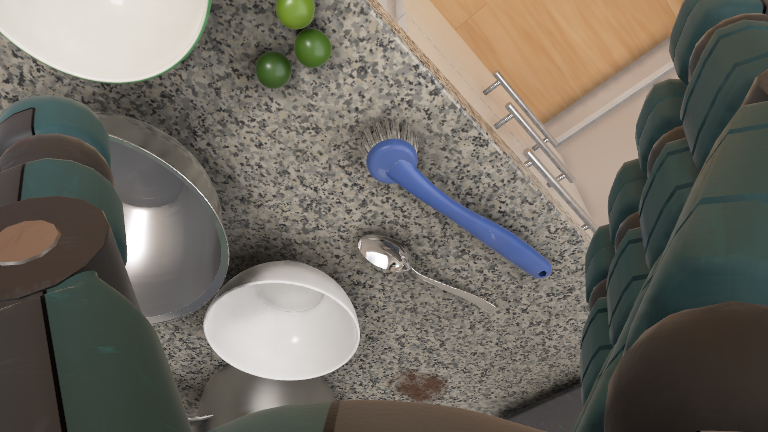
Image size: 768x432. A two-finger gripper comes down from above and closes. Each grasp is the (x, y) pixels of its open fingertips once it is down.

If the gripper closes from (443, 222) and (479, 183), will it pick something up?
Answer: Yes

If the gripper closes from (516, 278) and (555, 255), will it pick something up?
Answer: No

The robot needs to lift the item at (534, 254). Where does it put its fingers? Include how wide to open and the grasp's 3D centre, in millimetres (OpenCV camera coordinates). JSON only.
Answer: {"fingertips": [[433, 214], [479, 183]], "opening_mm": 53, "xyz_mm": [66, -15, 496]}

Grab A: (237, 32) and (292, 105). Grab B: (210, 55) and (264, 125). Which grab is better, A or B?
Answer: A

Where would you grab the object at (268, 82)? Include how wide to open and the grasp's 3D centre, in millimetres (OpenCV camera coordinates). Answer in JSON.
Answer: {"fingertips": [[244, 51], [305, 76]], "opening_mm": 48, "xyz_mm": [-83, -116, 416]}

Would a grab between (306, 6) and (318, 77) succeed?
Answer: Yes

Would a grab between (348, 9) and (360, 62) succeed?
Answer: No

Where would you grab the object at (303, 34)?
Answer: [[309, 14], [318, 70]]

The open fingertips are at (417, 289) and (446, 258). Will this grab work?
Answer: Yes

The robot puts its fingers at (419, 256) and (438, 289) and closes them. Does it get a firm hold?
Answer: No

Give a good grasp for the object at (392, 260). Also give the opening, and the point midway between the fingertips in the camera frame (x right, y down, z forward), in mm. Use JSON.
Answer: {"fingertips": [[404, 279], [429, 251]], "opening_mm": 46, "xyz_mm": [34, 51, 556]}

